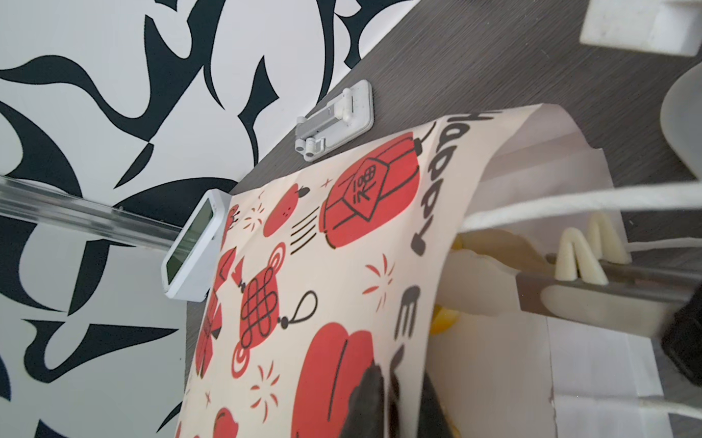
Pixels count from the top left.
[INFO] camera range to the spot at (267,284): 19.6 cm
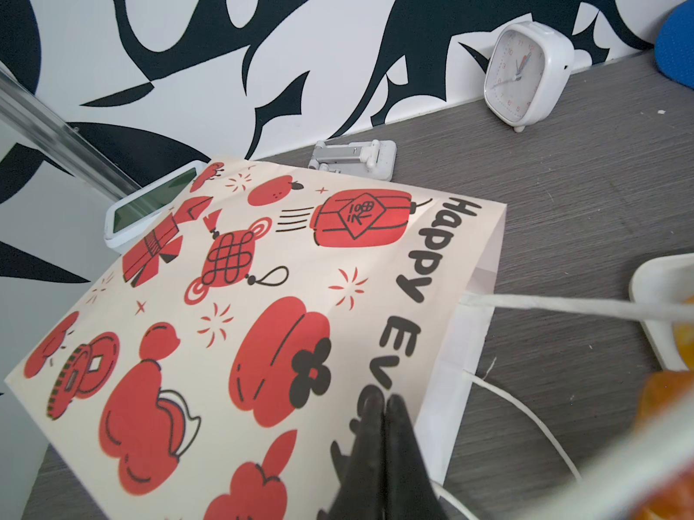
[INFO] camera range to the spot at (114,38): 36.4 cm
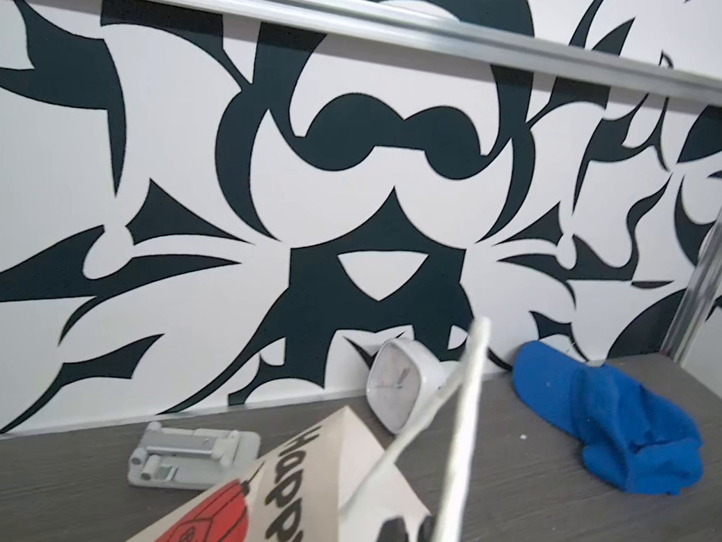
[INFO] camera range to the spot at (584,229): 65.6 cm
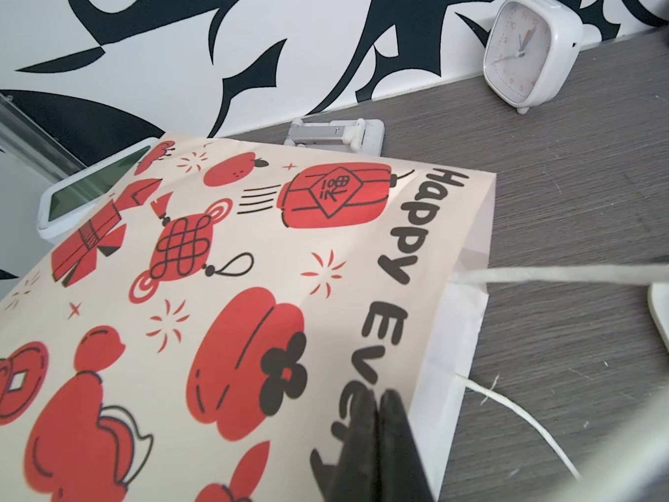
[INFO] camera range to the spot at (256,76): 42.1 cm
